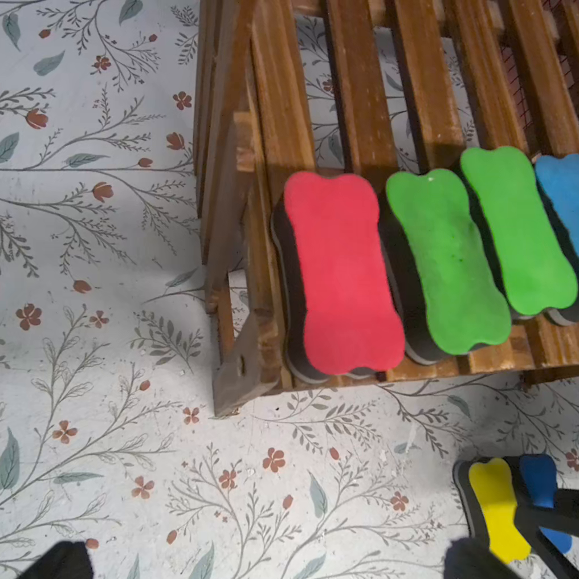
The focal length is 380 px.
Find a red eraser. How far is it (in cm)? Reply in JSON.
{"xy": [342, 272], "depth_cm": 13.1}
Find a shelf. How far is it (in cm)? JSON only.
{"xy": [365, 88], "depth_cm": 18.2}
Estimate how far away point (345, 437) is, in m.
0.297
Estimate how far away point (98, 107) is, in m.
0.313
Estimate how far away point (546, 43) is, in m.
0.219
